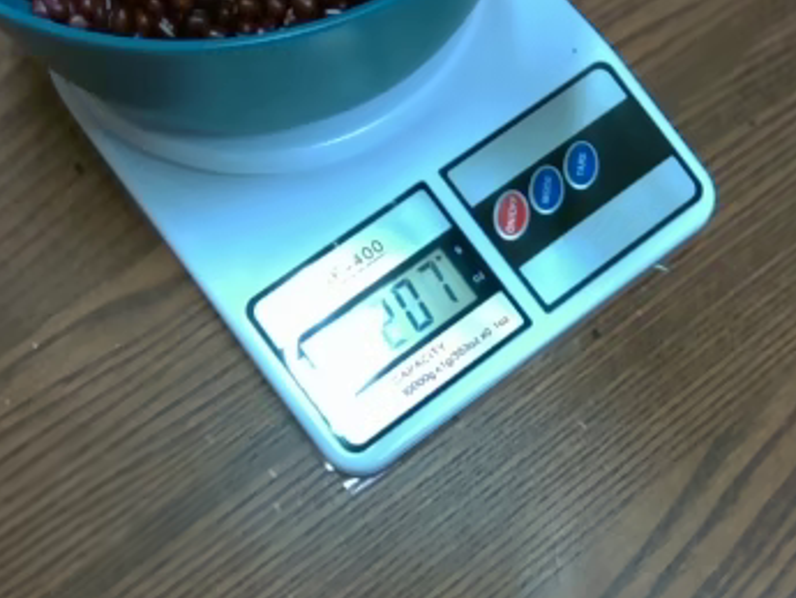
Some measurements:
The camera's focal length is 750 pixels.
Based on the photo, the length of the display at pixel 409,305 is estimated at 2.0 inches.
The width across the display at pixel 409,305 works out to 0.8 inches.
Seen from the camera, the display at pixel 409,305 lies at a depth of 8.9 inches.
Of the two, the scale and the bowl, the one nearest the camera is the bowl.
